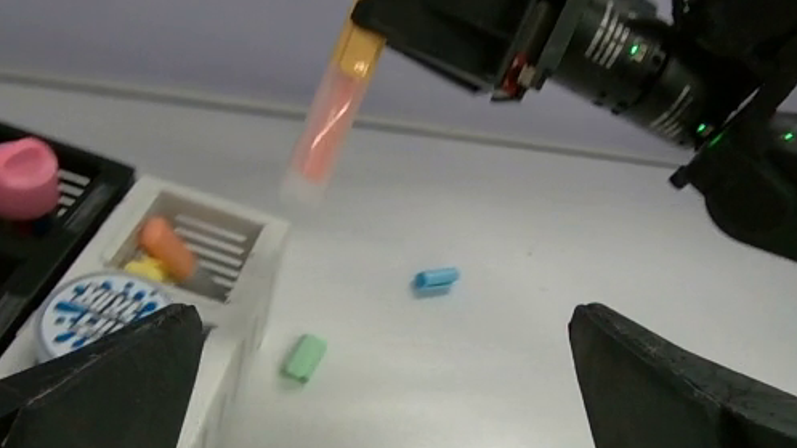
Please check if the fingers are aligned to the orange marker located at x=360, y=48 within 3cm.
no
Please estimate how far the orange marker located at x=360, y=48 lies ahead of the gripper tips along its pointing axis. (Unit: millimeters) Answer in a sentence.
Counting only the direction the gripper points, the orange marker located at x=360, y=48 is ahead of the jaw tips by 191mm.
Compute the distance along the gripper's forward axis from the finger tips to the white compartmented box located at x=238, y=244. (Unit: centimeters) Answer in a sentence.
The gripper's remaining advance to be level with the white compartmented box located at x=238, y=244 is 19.7cm.
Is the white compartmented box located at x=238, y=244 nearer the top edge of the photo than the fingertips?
Yes.
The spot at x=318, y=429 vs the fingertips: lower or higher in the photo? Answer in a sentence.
The spot at x=318, y=429 is lower in the photo.
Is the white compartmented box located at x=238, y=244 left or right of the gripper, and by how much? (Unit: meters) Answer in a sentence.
The off-center distance of the white compartmented box located at x=238, y=244 from the gripper centerline is 0.113m left.
